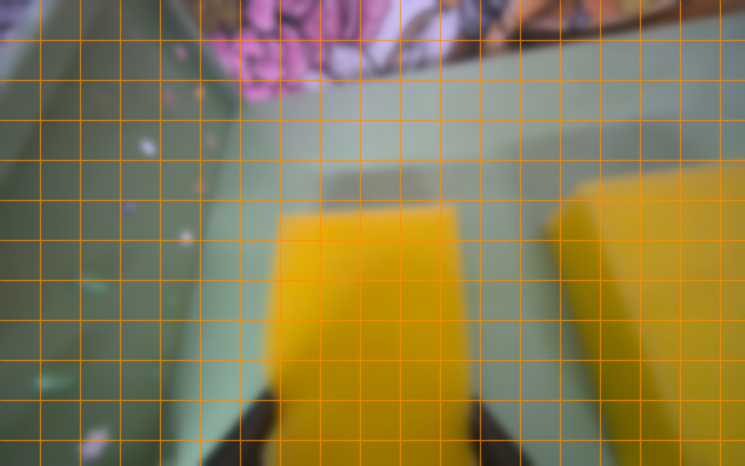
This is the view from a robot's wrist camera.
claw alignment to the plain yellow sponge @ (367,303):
Right 2 mm; up 33 mm
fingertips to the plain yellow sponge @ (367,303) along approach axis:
8 mm
